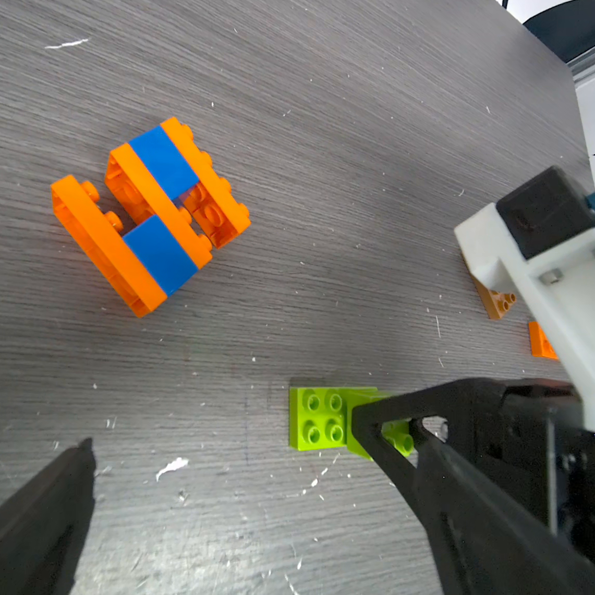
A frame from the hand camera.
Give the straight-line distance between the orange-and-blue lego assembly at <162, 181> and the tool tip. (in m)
About 0.122 m from the orange-and-blue lego assembly at <162, 181>.
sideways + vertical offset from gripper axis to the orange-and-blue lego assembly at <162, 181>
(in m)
In the gripper frame, pointing the fingers straight at the orange-and-blue lego assembly at <162, 181> calls for a shift of 0.040 m to the left and 0.049 m up.
